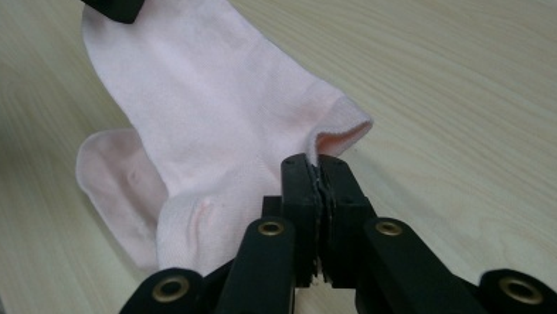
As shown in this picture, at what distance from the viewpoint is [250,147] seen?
11.2 cm

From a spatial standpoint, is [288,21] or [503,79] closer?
[503,79]

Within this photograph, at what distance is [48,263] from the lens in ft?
0.69

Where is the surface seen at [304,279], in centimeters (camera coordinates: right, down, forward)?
(0.6, 3.1, 7.7)

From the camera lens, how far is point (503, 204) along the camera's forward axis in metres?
0.20

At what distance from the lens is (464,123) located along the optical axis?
0.23 meters

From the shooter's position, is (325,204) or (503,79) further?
(503,79)

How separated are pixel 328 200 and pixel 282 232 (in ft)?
0.06

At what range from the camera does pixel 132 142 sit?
0.22 m

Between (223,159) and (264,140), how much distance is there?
0.054 ft

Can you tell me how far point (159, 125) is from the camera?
0.419 feet

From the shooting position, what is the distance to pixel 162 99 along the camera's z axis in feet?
0.44

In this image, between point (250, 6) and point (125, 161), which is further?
point (250, 6)

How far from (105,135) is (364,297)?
0.677 ft

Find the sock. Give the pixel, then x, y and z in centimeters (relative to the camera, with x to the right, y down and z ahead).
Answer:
(199,98), at (-3.4, -2.5, 13.2)

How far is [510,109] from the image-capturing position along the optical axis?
229mm

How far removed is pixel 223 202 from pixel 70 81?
0.28 m

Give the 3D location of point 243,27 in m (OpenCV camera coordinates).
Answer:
(-0.016, -0.058, 0.138)
